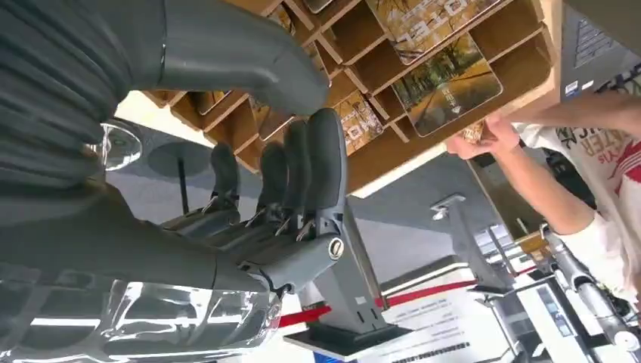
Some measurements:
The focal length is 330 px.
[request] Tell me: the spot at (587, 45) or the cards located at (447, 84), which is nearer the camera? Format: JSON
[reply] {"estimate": "cards located at (447, 84)"}
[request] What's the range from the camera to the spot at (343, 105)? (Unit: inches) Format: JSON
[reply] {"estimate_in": 8.9}
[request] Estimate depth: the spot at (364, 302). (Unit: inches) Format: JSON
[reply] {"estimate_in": 51.6}
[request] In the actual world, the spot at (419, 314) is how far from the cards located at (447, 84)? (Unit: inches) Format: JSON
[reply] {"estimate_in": 235.6}
